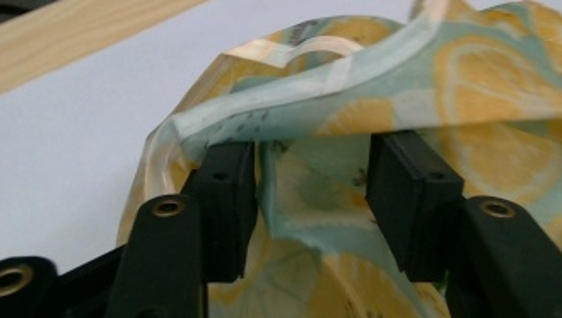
- What's the depth to the surface at (403, 248)?
- 0.084 m
- Which is nearest the camera out of the surface at (477, 108) and the surface at (98, 12)?
- the surface at (477, 108)
- The surface at (76, 36) is less than 0.4 m from camera, true?
- yes
- As seen in the photo, which lies farther from the camera: the surface at (173, 94) or the surface at (4, 29)?
- the surface at (4, 29)
- Is the surface at (455, 130) less than 0.04 m away from where the picture was taken?
- no
- Next, the distance between the surface at (403, 248) and the surface at (455, 130).
- 0.044 m
